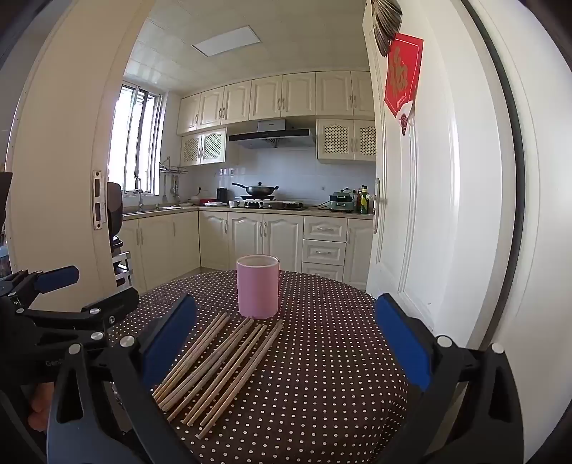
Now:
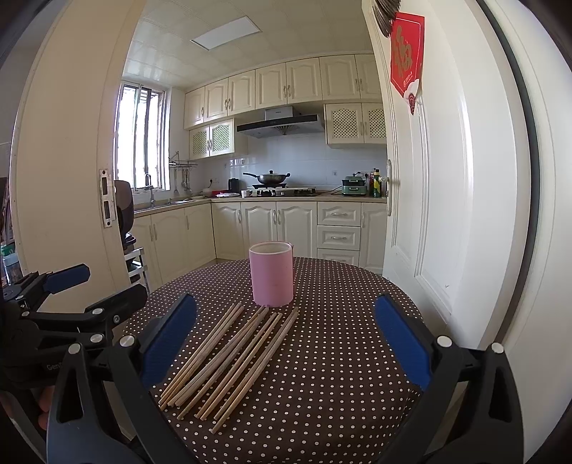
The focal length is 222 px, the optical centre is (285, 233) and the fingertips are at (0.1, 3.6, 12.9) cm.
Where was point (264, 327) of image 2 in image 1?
[249, 338]
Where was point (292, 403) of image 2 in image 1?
[277, 412]
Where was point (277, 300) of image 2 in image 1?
[262, 312]
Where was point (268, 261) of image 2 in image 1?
[255, 274]
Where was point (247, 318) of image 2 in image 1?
[232, 328]
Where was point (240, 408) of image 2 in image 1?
[225, 415]
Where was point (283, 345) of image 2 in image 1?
[268, 356]
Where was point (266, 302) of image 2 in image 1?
[252, 313]
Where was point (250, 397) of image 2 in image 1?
[235, 405]
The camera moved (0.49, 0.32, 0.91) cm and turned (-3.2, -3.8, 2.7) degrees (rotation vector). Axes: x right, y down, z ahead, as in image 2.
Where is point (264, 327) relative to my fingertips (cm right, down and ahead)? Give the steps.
In image 1: (249, 338)
Lens distortion: small
With the camera's turn undone = (249, 338) rotated by (3.2, 3.8, -2.7) degrees = (269, 324)
Disparity in x = 269 - 264 = 5 px, too small to triangulate
Depth by eye ≈ 32.0 cm
Right of the camera ≈ -3.2 cm
Down from the camera ≈ 14.4 cm
Offset = (right, down, depth) - fingertips = (-3.2, 14.4, 32.0) - (0.1, 3.6, 12.9) = (-3.3, 10.8, 19.1) cm
Between the fingers? no
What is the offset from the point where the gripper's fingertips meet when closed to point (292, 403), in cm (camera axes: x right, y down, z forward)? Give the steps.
In image 1: (277, 412)
Lens distortion: too large to triangulate
Depth by eye ≈ 18.4 cm
Right of the camera ≈ 0.8 cm
Down from the camera ≈ 18.0 cm
Offset = (right, down, depth) - fingertips = (0.8, 18.0, 18.4) - (0.1, 3.6, 12.9) = (0.7, 14.4, 5.5) cm
Between the fingers? no
